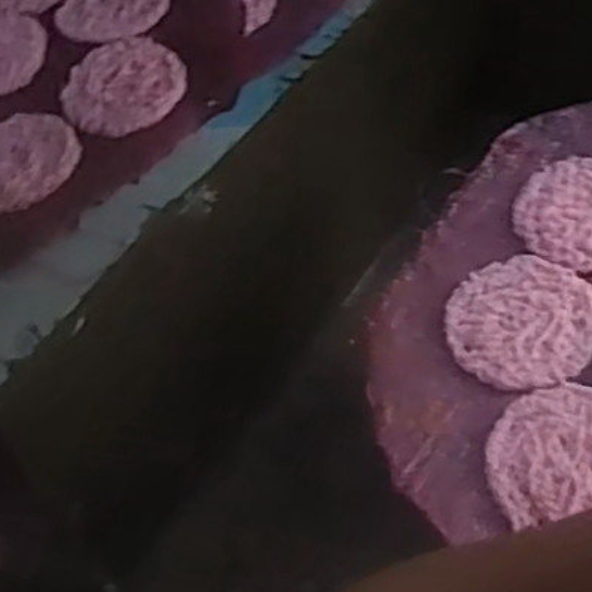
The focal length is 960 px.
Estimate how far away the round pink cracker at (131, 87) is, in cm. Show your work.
Endpoints: (61, 91), (186, 91)
Physical size ~ 8.1 cm
Size in pixels = 186 - 61 = 125 px
Distance = focal length * physical size / size in pixels = 960 * 8.1 / 125 = 62.2 cm
